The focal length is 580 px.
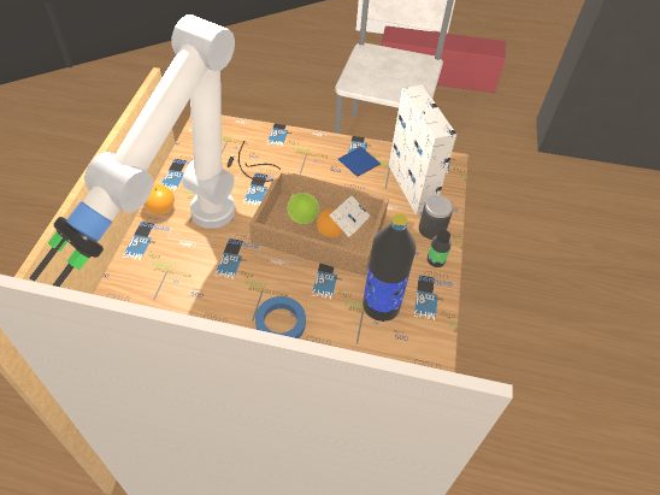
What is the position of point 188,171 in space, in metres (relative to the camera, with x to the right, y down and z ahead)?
(-0.346, -0.186, 1.395)

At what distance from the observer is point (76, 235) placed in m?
1.05

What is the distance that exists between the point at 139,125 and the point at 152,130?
28 millimetres

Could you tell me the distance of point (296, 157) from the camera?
1.66 m

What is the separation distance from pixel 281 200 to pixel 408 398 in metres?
0.78

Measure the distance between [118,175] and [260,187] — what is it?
56.5 cm

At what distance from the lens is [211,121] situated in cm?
126.3

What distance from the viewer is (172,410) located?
1185 millimetres

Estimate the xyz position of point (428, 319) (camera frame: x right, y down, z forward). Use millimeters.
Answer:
(224, 164, 1362)

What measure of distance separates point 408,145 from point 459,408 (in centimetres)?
76.9

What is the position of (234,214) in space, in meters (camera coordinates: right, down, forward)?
(-0.252, -0.086, 1.515)

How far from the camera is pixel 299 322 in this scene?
1.31 meters

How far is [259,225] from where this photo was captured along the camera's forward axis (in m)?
1.41

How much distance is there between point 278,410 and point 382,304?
35.4 cm

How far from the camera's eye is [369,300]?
1317mm

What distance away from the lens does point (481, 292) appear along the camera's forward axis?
2.55 metres

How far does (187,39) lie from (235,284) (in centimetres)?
57.6

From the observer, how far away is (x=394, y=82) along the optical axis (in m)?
2.67
